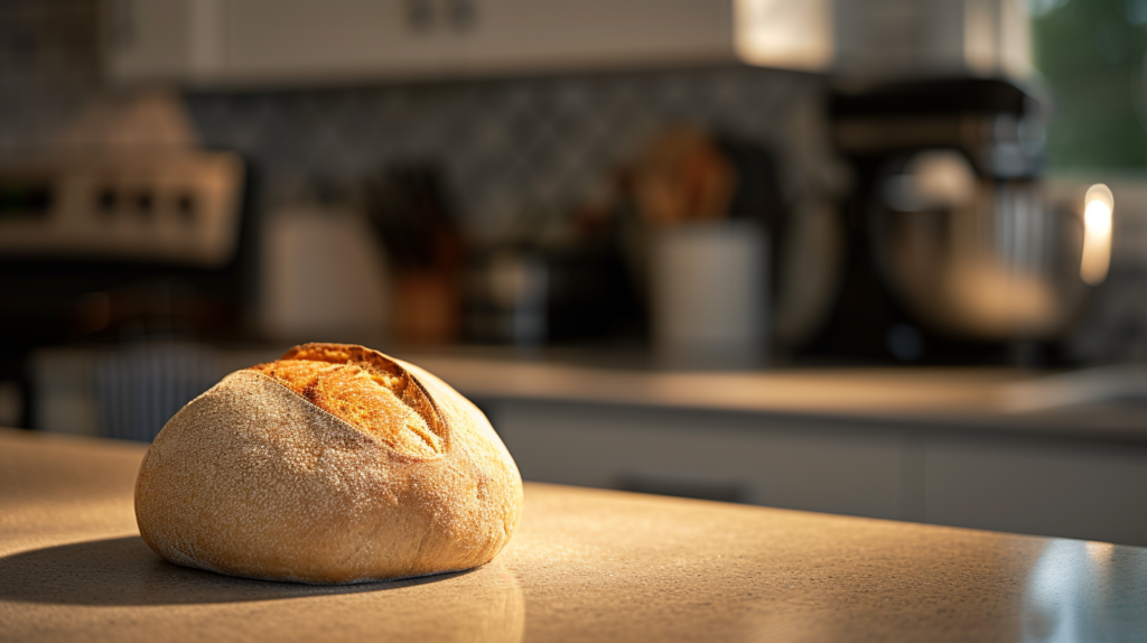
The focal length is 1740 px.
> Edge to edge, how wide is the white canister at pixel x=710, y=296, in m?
Looks like 0.127 m.
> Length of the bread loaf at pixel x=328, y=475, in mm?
Somewhere around 202 mm.
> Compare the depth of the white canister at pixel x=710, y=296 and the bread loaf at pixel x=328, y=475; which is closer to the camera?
That would be the bread loaf.
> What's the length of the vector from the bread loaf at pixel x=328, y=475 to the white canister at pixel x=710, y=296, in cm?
roughly 103.3 cm
